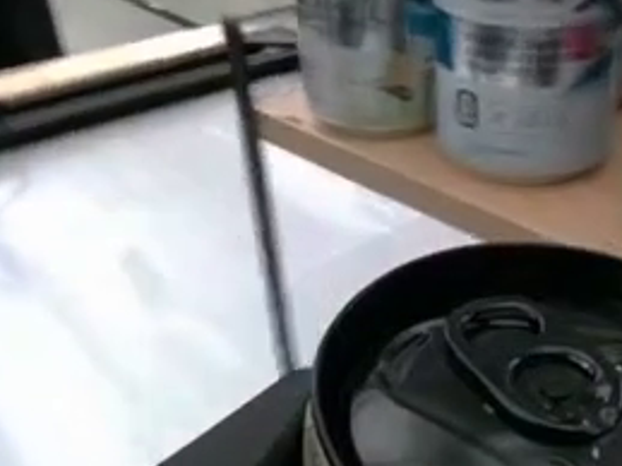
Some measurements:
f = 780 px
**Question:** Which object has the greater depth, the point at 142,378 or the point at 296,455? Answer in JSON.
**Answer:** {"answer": "point at 142,378"}

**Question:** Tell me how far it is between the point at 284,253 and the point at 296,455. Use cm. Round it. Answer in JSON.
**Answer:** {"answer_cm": 42}

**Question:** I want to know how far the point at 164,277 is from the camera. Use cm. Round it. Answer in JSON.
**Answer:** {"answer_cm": 49}

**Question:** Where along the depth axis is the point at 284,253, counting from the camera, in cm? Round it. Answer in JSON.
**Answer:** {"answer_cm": 50}

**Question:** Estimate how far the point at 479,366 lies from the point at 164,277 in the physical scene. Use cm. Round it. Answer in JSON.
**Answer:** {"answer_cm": 42}

